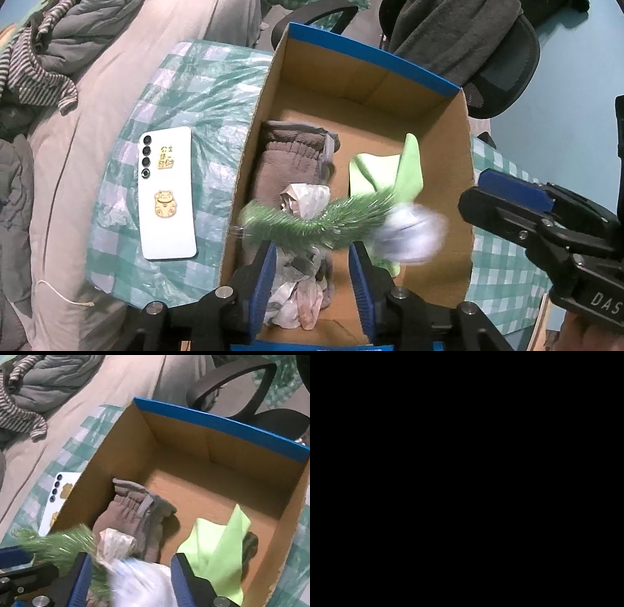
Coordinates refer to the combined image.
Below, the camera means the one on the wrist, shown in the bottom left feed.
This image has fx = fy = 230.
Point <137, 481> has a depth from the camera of 35.2 centimetres.
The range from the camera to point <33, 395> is 85.5 centimetres.
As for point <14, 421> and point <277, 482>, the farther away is point <14, 421>.
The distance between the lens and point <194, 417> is 25.1 centimetres.
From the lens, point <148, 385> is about 86.8 centimetres away.
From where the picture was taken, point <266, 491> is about 28.8 centimetres away.
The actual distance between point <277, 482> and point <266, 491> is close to 2.8 centimetres.
